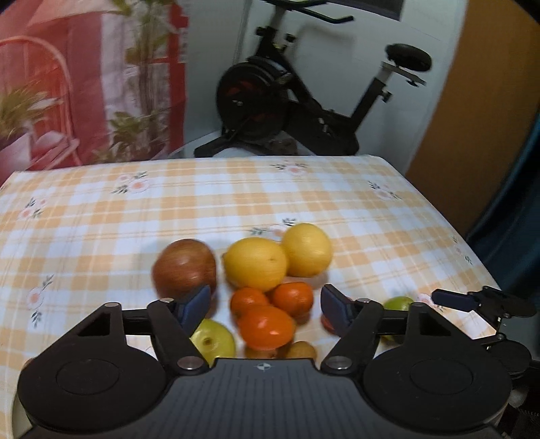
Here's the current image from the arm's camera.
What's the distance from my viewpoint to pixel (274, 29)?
Close to 93.4cm.
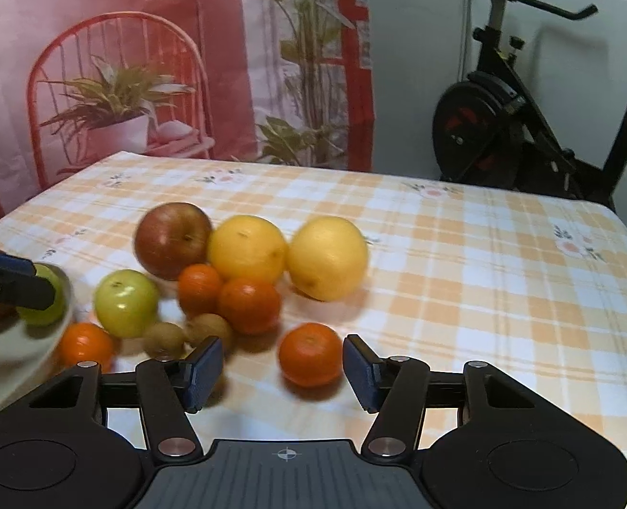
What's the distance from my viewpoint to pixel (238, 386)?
Close to 19.2cm.
